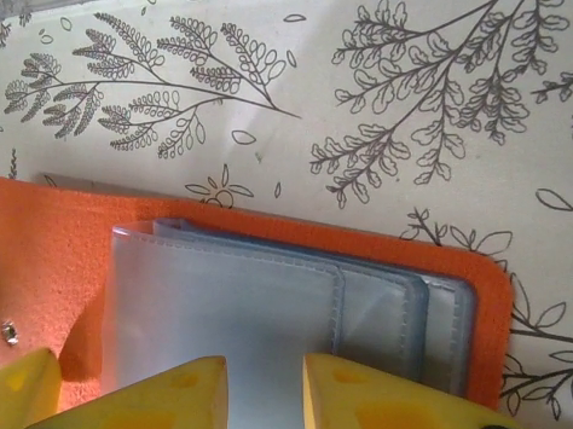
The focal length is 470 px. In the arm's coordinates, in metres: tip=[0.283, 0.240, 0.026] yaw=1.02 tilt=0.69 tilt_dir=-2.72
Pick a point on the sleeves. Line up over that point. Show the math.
Sleeves: pixel (232, 301)
Where the gripper would land: (272, 373)
Offset right in the picture ≈ -0.009 m
Offset up in the picture ≈ 0.014 m
Picture right, in the arm's axes = (cos(yaw), sin(yaw)) = (cos(1.02), sin(1.02)) = (0.523, 0.852)
Picture up, in the arm's axes = (-sin(yaw), cos(yaw)) = (-0.852, 0.523)
Move = offset right × picture right + offset up × picture up = -0.009 × (0.523, 0.852) + 0.014 × (-0.852, 0.523) = (-0.017, 0.000) m
Goal = tip + move = (0.283, 0.240) + (-0.017, 0.000) = (0.266, 0.240) m
Length of the move = √((-0.017)² + 0.000²) = 0.017 m
Lined up before moving (within 0.02 m)? 0.017 < 0.02, so yes
